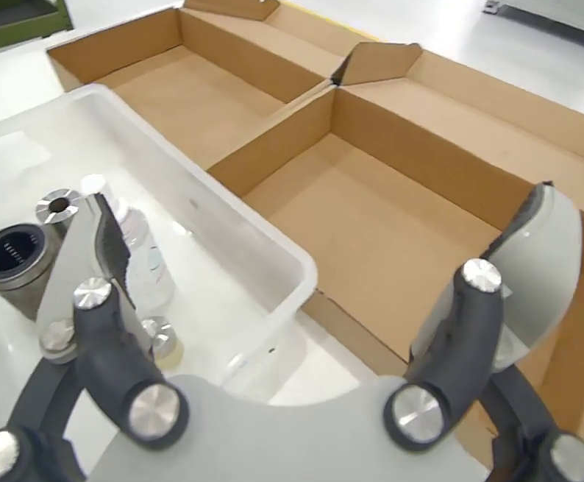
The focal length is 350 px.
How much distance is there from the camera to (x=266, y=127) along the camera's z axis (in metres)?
0.35

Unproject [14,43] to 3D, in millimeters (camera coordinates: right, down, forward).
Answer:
(-833, -572, 939)

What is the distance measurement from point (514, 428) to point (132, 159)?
382 mm

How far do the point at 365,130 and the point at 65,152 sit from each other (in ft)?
1.06

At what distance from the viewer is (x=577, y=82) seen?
5.661 feet

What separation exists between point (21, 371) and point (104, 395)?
27.8 centimetres

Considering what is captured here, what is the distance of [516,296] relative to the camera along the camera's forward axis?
8.7 centimetres

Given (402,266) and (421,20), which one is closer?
(402,266)

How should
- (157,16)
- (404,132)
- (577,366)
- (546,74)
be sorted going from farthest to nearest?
(546,74)
(157,16)
(404,132)
(577,366)

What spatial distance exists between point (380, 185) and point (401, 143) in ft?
0.17

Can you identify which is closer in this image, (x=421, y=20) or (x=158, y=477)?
(x=158, y=477)

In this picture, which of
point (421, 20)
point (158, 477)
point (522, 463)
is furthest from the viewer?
point (421, 20)

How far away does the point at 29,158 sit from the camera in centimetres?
32.5

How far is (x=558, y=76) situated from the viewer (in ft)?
5.72

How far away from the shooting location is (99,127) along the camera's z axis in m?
0.35

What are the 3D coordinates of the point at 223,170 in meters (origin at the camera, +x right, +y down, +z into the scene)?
(-0.068, -0.066, 0.331)

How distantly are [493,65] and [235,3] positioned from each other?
1.81 m

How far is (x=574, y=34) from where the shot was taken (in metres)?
2.11

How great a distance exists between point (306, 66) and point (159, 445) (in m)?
0.44

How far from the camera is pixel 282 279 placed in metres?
0.26

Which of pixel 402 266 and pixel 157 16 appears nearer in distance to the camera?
pixel 402 266

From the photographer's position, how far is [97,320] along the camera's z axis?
0.08m

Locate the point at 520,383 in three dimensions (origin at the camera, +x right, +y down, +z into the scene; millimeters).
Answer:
(55, 35, 89)
